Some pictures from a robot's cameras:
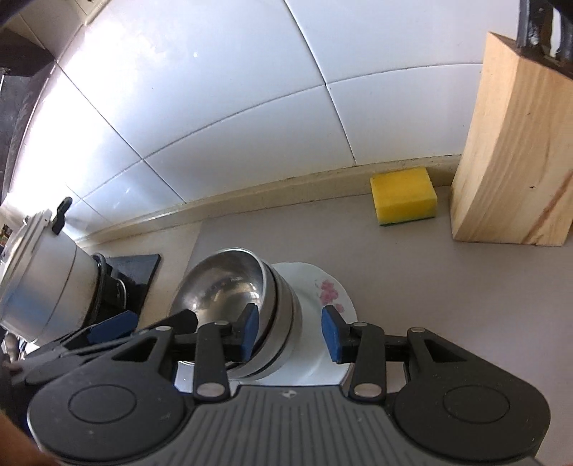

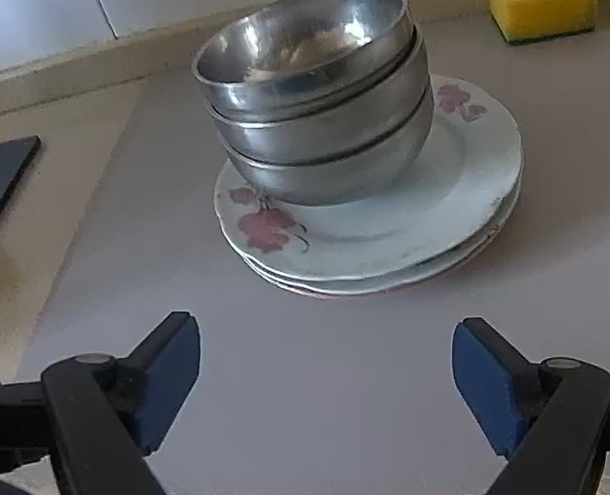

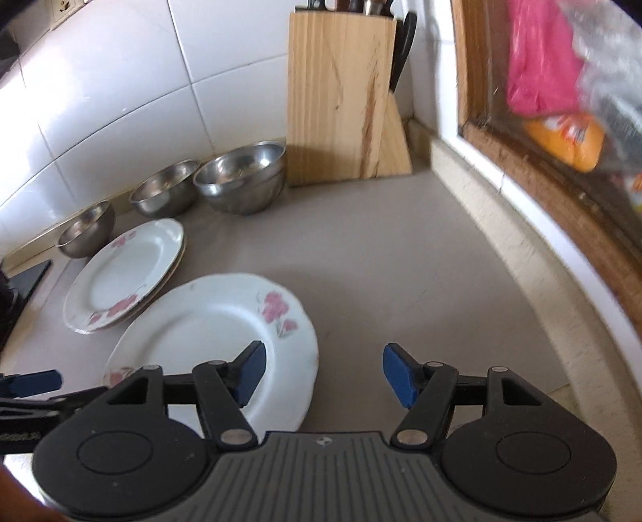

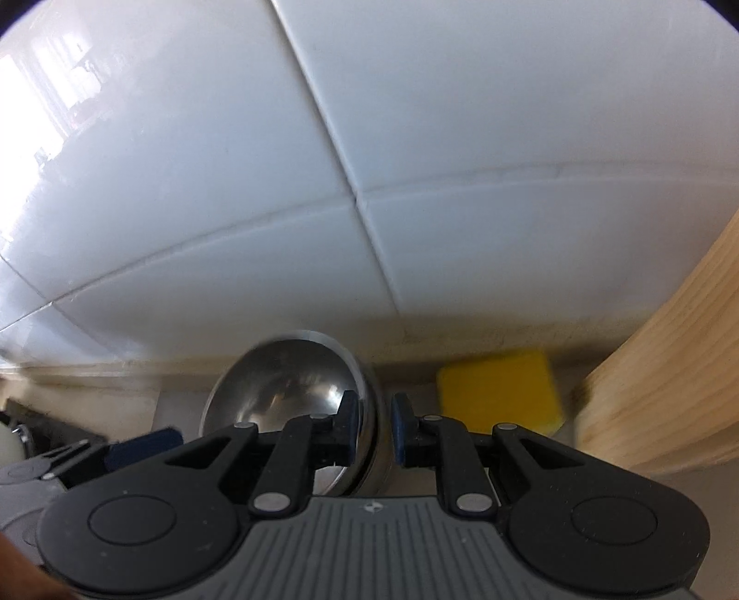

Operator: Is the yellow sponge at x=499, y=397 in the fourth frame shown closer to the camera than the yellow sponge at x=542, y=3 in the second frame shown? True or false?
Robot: True.
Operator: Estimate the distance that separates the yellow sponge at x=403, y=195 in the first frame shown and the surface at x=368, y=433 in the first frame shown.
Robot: About 280 mm.
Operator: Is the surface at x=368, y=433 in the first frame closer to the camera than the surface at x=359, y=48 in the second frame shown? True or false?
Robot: True.
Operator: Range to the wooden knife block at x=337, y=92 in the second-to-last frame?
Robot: About 273 mm.
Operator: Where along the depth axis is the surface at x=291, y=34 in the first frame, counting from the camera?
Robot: About 189 mm.
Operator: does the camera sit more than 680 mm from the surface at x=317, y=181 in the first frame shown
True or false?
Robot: False.
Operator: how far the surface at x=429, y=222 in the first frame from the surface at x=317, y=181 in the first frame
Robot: About 154 mm.
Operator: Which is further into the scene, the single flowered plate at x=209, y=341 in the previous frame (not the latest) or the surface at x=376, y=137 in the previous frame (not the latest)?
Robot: The surface at x=376, y=137 in the previous frame (not the latest).
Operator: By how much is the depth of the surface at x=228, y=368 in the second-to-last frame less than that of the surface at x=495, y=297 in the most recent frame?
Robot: 145 mm.
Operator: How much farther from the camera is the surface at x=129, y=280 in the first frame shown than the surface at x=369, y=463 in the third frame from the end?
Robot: 229 mm.
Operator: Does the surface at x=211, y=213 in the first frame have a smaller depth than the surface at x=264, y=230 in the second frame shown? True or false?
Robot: False.
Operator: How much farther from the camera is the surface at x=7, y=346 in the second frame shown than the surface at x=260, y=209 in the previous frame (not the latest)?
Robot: 56 mm.
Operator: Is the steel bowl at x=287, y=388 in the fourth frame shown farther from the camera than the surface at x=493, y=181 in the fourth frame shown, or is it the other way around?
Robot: The steel bowl at x=287, y=388 in the fourth frame shown.
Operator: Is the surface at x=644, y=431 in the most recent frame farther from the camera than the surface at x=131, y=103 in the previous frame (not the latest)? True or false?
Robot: False.
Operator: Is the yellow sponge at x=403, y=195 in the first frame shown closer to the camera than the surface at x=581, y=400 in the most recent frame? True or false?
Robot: False.
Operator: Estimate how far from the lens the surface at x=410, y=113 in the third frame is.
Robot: About 386 mm.
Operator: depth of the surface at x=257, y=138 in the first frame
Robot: About 311 mm.
